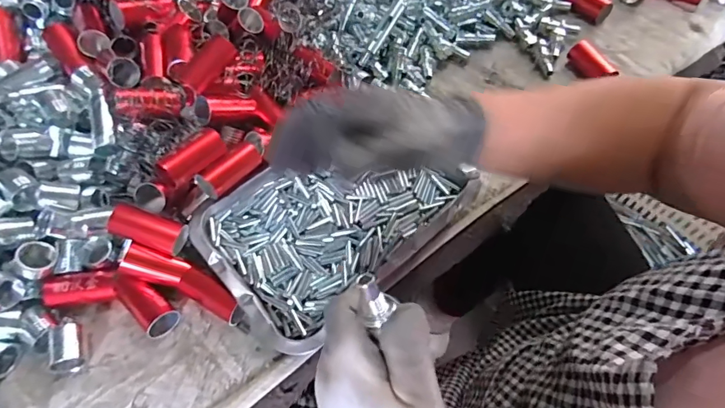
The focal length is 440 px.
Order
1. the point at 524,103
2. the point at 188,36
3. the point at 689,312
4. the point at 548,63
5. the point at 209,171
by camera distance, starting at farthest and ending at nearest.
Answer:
the point at 548,63 → the point at 188,36 → the point at 209,171 → the point at 524,103 → the point at 689,312

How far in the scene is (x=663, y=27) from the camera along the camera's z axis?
1.966 feet

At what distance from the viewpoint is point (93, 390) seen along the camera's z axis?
37.2cm

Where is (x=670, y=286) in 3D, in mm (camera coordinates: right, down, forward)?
(180, 48, 257)

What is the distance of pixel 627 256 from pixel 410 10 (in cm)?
55.1

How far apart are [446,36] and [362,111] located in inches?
13.70

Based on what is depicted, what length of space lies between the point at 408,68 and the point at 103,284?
41.2 centimetres

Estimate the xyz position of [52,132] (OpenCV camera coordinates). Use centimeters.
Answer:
(-31.3, -7.2, 44.4)

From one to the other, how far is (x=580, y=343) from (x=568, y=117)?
17.0 centimetres

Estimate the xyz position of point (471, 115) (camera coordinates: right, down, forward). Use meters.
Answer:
(0.080, -0.065, 0.324)

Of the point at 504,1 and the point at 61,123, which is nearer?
the point at 61,123

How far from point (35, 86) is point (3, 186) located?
0.419 feet

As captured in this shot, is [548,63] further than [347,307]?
Yes

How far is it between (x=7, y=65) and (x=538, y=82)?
612 mm

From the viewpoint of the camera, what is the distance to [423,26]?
580mm

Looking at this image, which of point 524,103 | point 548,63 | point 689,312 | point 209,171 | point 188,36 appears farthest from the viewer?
point 548,63

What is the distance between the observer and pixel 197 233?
1.355ft

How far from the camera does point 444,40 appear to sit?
0.577 m

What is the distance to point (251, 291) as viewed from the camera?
0.392m

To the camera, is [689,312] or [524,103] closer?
[689,312]

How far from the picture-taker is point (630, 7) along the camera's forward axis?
629 millimetres

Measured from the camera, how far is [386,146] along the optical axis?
0.279 metres

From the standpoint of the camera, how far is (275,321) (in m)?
0.382
